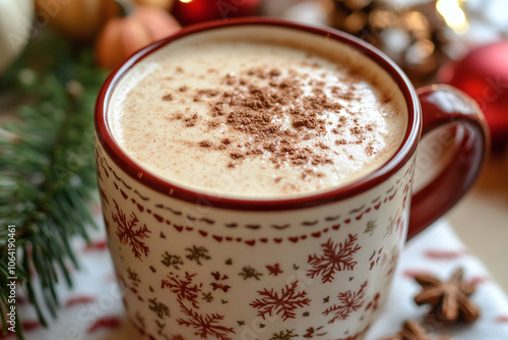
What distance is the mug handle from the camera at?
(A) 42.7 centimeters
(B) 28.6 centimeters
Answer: B
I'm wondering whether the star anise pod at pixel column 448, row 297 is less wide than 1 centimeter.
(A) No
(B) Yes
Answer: A
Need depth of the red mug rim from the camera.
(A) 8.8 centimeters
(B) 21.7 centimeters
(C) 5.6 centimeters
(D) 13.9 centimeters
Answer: B
